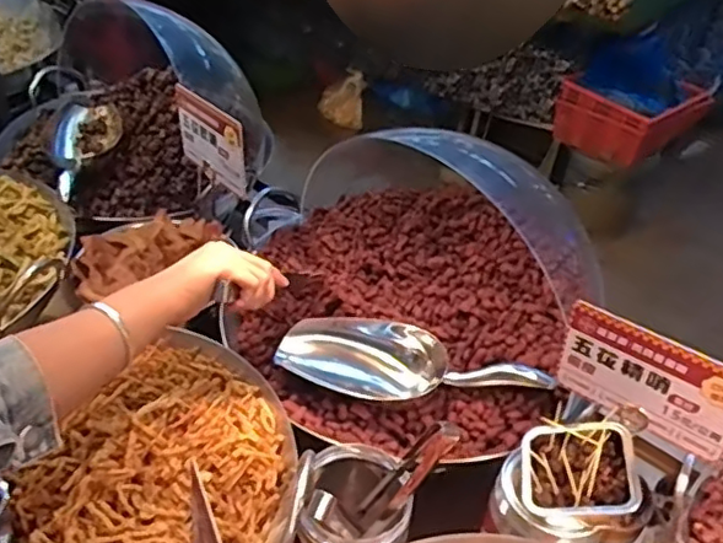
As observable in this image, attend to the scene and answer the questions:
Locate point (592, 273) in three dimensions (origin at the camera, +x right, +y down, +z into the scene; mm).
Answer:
(241, 2, 720)

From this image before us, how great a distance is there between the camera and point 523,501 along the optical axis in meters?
0.551

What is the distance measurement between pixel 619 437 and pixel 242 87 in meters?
0.747

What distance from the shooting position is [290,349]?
70.6cm

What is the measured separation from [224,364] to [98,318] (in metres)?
0.190

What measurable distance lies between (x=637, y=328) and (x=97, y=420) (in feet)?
1.409

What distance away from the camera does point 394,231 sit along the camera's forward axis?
0.798 m

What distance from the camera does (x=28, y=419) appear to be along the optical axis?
424mm

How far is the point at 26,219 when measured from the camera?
2.505 feet

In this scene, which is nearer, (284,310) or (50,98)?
(284,310)

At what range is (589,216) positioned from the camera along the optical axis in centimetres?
242.5

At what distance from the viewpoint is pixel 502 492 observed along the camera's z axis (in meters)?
0.588

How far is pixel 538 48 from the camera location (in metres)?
2.323

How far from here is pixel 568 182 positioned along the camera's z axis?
2483mm

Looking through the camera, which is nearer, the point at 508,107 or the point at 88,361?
the point at 88,361

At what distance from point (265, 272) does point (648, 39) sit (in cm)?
216.7

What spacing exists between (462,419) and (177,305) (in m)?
0.296

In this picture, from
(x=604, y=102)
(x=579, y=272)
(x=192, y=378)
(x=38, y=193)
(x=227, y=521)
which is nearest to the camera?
(x=227, y=521)

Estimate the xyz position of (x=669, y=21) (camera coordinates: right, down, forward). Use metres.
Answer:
(1.124, -0.911, 2.513)

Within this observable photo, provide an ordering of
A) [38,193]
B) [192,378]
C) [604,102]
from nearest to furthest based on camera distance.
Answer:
1. [192,378]
2. [38,193]
3. [604,102]

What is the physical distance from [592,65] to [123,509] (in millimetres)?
2215

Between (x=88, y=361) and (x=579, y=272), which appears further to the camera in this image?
(x=579, y=272)

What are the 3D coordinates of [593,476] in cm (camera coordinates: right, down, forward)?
(18.5, 16.3, 55.0)
